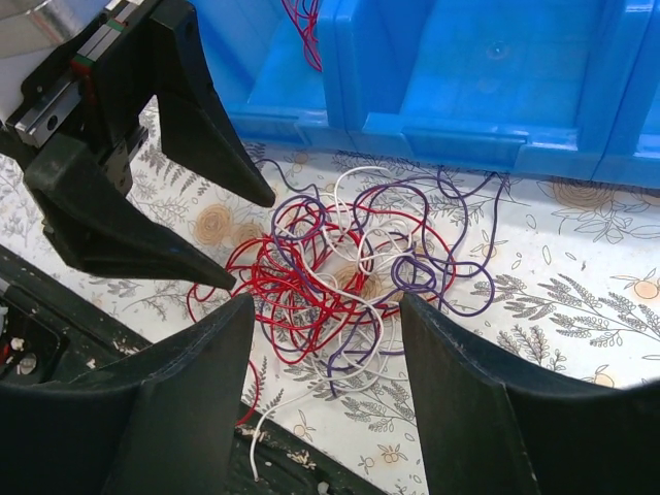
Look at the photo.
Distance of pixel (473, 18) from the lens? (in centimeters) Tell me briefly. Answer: From the lens, pixel (473, 18) is about 33.1cm away.
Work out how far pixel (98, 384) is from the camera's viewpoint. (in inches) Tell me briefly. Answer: The distance from the camera to pixel (98, 384) is 2.7in.
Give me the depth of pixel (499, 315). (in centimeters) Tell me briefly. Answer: The estimated depth of pixel (499, 315) from the camera is 25.7cm.
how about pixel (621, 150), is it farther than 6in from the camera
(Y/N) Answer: Y
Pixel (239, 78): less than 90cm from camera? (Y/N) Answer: Y
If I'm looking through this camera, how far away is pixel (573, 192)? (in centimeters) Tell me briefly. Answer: Pixel (573, 192) is at a depth of 26.4cm.
